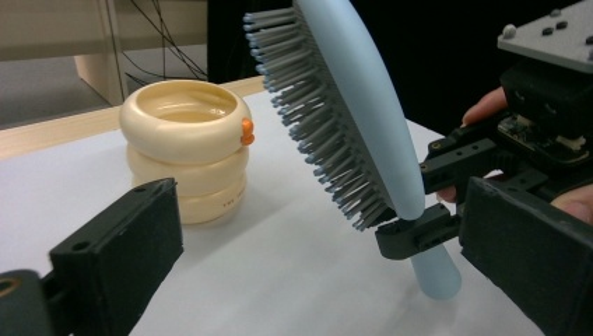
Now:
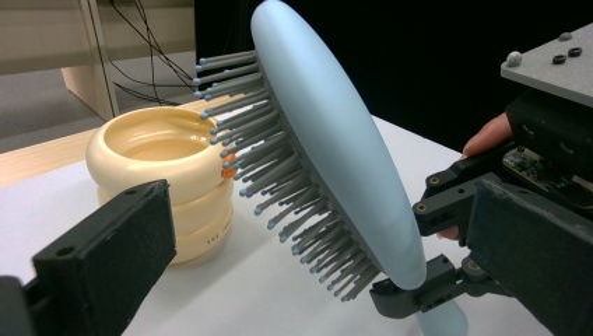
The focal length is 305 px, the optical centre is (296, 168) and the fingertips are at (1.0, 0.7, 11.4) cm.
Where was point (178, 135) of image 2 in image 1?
[199, 107]
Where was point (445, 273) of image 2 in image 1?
[441, 217]
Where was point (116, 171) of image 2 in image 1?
[148, 131]
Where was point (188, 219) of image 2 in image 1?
[207, 181]
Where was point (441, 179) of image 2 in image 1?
[441, 145]
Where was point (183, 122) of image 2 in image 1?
[205, 96]
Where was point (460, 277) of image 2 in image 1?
[454, 223]
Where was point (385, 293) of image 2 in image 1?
[388, 233]
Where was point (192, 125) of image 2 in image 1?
[213, 99]
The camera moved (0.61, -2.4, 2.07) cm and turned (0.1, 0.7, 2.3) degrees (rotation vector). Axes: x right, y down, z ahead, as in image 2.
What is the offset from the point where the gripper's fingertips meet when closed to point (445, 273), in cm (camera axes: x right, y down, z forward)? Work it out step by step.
Same point in image 1: (441, 217)
Lens distortion: small
Corrected for the turn = (441, 217) rotated by (-0.1, -0.7, -2.3) degrees = (438, 212)
Shift in y = 212 - 273 = -61 px
Pixels from centre = 212 - 168 = 44 px
Depth = (focal length * move down - pixels from centre * move ahead) / shift = (305 * (-2.4) - 44 * 2.07) / (-61) = (-732 - 91.08) / (-61) = -823.08 / (-61) = 13.5 cm
Right of the camera = (x - centre x) * depth / focal length = (445 - 296) * 13.5 / 305 = 6.6 cm
Down from the camera = (y - centre y) * depth / focal length = (273 - 168) * 13.5 / 305 = 4.6 cm
From the fingertips = (right, down, depth) - fingertips = (6.6, 4.6, 13.5) - (1.0, 0.7, 11.4) = (5.6, 3.9, 2.1) cm
Between the fingers? no
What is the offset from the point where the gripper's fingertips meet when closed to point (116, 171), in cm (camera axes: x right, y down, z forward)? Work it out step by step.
Same point in image 1: (148, 131)
Lens distortion: small
Corrected for the turn = (148, 131) rotated by (-0.1, -0.7, -2.3) degrees = (142, 137)
Shift in y = 137 - 171 = -34 px
Pixels from centre = 137 - 168 = -31 px
Depth = (focal length * move down - pixels from centre * move ahead) / shift = (305 * (-2.4) - (-31) * 2.07) / (-34) = (-732 - (-64.17)) / (-34) = -667.83 / (-34) = 19.6 cm
Right of the camera = (x - centre x) * depth / focal length = (116 - 296) * 19.6 / 305 = -11.6 cm
Down from the camera = (y - centre y) * depth / focal length = (171 - 168) * 19.6 / 305 = 0.2 cm
From the fingertips = (right, down, depth) - fingertips = (-11.6, 0.2, 19.6) - (1.0, 0.7, 11.4) = (-12.6, -0.5, 8.2) cm
Between the fingers? no
